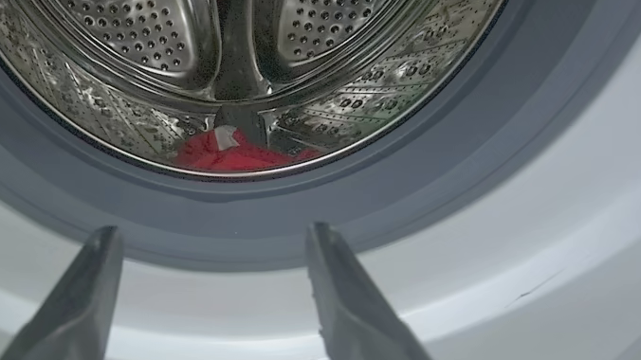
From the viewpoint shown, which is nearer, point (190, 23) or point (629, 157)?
point (629, 157)

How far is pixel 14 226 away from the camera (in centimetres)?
23.9

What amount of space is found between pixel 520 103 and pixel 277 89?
423 millimetres

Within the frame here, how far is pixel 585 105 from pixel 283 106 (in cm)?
42.2

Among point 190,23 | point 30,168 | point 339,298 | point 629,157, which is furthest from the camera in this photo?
point 190,23

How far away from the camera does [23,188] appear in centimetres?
22.3

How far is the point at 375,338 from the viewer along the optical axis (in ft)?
0.262

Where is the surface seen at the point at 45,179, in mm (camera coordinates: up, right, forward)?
(1, -144, 226)

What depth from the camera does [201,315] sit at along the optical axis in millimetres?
306

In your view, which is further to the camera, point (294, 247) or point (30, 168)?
point (294, 247)

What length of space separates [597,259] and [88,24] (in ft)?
1.838

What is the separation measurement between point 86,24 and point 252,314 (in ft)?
1.447

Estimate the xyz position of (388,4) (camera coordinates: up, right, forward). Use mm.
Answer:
(208, 77, 596)

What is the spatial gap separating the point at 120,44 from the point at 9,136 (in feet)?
1.268

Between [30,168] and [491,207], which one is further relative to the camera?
[491,207]

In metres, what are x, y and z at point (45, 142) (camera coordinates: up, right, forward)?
(0.024, -0.165, 0.259)

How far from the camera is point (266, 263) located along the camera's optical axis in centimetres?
28.3

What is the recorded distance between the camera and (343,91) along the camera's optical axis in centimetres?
61.0

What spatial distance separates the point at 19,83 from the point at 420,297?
294mm

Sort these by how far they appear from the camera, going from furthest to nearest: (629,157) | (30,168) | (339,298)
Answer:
(629,157) → (30,168) → (339,298)

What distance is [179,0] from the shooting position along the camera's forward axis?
54.5 centimetres

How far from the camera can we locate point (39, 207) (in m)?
0.232

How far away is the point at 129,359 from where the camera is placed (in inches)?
11.68
